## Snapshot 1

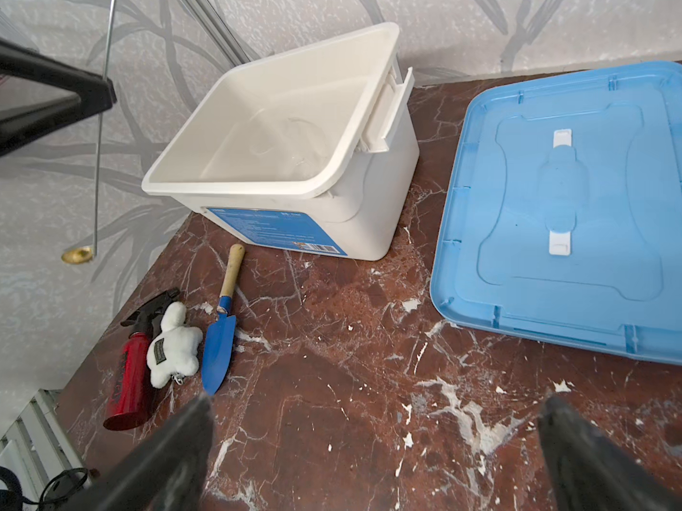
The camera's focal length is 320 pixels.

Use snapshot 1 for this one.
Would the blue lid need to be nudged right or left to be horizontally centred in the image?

left

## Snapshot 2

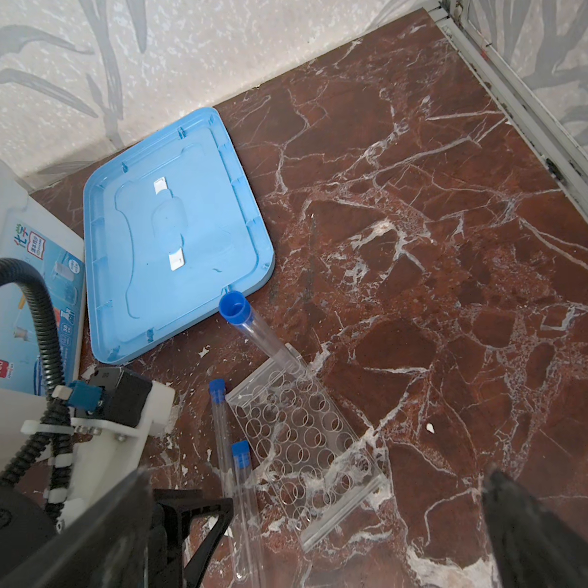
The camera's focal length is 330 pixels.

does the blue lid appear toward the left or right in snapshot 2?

left

